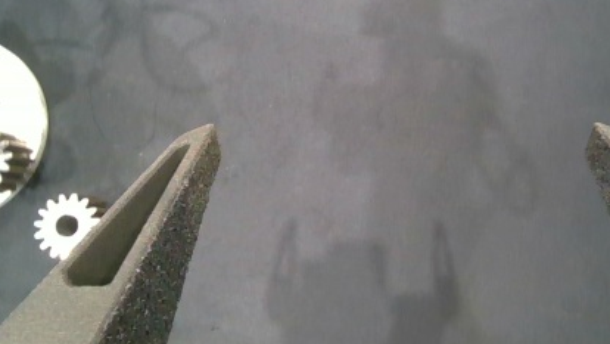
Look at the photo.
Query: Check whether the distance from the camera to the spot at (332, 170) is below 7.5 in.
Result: No.
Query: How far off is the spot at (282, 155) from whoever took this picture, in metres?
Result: 0.352 m.
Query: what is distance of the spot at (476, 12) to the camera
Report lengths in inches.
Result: 14.0 in.
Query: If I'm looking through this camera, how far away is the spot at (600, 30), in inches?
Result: 13.6 in.
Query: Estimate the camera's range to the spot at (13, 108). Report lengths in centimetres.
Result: 36.1 cm.
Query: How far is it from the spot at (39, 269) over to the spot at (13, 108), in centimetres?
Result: 11.5 cm.
